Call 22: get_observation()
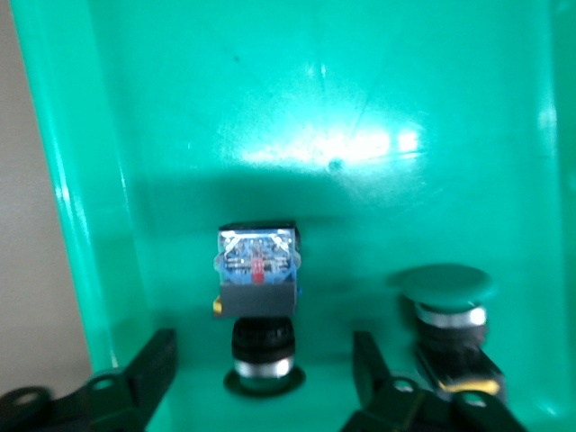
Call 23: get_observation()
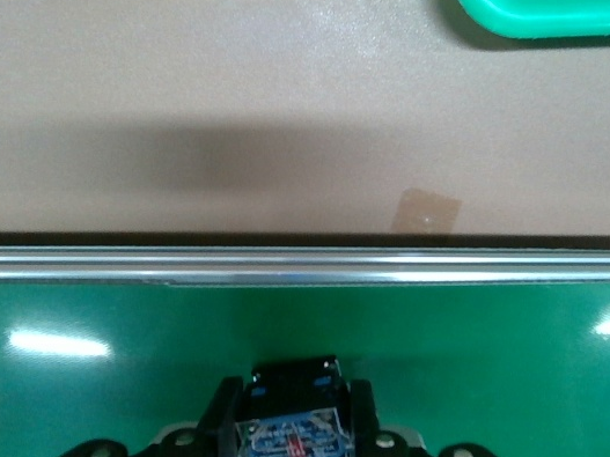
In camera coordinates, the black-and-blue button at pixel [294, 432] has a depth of 5in.
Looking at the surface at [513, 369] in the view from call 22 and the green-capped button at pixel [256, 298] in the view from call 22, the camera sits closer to the green-capped button at pixel [256, 298] in the view from call 22.
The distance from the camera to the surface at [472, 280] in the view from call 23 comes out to 6in.
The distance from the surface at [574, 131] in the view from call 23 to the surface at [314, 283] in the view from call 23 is 6in.
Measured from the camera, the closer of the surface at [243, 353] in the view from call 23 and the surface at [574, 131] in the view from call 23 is the surface at [243, 353] in the view from call 23.
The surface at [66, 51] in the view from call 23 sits 8in from the camera.
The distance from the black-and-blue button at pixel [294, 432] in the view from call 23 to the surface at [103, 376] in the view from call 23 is 3in.
